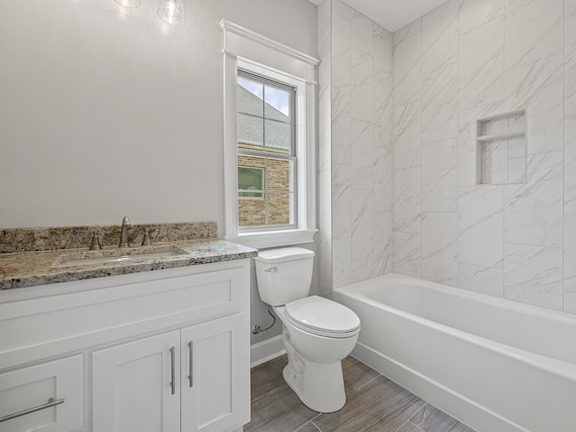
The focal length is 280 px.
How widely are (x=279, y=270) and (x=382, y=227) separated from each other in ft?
4.04

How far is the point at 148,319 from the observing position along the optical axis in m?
1.09

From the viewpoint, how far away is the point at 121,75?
5.05ft

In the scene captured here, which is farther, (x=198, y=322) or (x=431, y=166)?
(x=431, y=166)

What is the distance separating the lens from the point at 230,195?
1.88m

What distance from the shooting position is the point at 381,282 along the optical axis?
7.92 ft

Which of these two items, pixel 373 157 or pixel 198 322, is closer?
pixel 198 322

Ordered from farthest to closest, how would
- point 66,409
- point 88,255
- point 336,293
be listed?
point 336,293 > point 88,255 > point 66,409

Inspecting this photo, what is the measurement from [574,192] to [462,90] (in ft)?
3.46

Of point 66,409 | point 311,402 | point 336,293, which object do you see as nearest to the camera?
point 66,409

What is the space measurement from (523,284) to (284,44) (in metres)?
2.43

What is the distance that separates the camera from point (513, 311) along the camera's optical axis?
179cm

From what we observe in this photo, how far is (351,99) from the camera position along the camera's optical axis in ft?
7.63

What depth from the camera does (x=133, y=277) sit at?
1.06 metres

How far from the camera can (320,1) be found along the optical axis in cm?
226

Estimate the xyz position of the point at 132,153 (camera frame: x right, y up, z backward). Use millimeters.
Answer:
(-850, 343, -1571)

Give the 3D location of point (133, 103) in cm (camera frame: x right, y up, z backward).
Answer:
(-85, 62, -157)

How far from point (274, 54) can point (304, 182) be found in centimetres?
97

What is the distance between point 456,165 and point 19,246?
276cm

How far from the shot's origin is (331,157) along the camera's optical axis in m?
2.22

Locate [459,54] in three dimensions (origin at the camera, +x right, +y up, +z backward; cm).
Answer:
(136, 128, -215)

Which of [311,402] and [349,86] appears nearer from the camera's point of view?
[311,402]

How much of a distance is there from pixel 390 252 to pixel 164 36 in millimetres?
2435
